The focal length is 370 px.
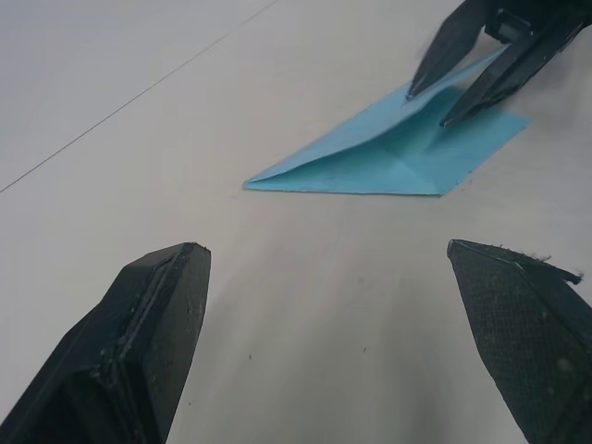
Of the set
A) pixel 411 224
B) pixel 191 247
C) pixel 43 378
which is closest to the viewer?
pixel 43 378

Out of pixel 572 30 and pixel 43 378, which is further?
pixel 572 30

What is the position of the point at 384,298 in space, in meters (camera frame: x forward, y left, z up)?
(0.154, -0.037, -0.032)

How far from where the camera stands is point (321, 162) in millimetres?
201

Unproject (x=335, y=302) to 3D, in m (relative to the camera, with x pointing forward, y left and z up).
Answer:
(0.153, -0.016, -0.034)

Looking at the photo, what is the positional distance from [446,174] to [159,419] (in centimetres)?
17.2

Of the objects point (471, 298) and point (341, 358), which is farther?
point (341, 358)

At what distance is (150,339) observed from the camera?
0.060 m

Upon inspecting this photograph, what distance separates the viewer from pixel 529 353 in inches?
2.65

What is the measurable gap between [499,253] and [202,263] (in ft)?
0.235

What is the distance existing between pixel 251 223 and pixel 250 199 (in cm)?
1.6

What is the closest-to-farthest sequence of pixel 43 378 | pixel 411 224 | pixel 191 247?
pixel 43 378 → pixel 191 247 → pixel 411 224

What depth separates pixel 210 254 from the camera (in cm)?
10.3

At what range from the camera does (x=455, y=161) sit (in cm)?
19.3

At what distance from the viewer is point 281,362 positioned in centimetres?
13.6

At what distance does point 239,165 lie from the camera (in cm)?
20.8

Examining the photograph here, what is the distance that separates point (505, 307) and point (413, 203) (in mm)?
111

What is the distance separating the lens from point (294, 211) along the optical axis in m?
0.184

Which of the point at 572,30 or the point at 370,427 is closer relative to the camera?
the point at 370,427

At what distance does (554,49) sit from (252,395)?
0.208 metres

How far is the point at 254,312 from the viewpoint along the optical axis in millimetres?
151

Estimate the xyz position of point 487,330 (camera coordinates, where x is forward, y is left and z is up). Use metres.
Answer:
(0.082, -0.044, -0.025)

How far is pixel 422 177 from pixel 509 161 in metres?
0.047
